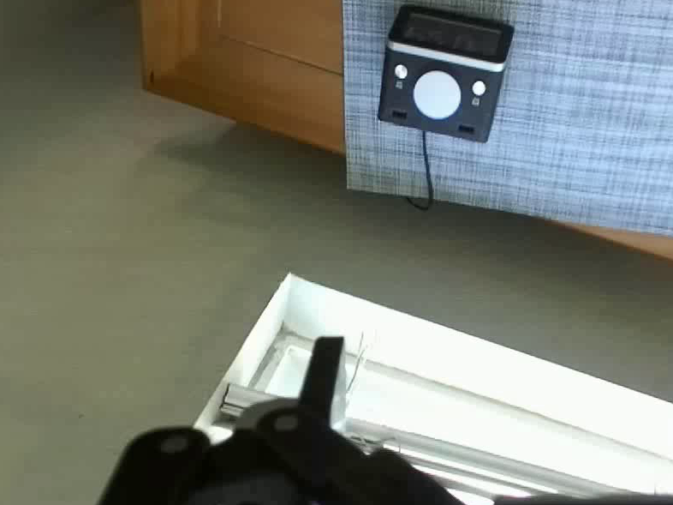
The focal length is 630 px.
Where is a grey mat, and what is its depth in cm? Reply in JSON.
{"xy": [633, 120], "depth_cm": 56.2}
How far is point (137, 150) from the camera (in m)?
0.708
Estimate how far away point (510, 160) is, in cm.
61.2
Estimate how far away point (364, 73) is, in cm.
59.5
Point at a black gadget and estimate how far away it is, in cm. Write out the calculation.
Pixel: (445, 76)
Edges: (431, 131), (454, 13)
Size in the image = √((454 - 431)² + (131 - 13)²) = 120 px
True size ≈ 10.0 cm
Depth = focal length × true size / size in the image = 630 × 10.0 / 120 = 52.5 cm
